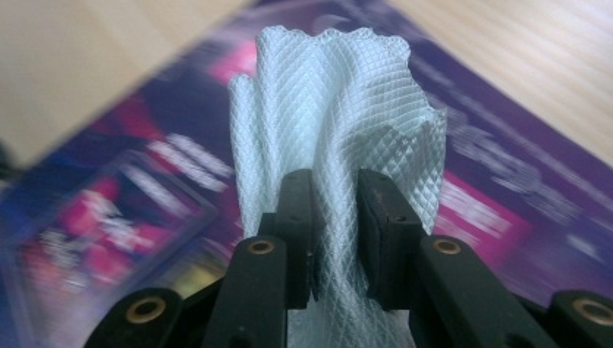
> The book @ (508, 197) — depth?
11.5 cm
> Depth to the cloth @ (339, 102), please.
9.4 cm
> Estimate depth: the spot at pixel (298, 216).
7.3 cm
> What's the distance from my viewpoint to the spot at pixel (396, 132)?
9.7 cm
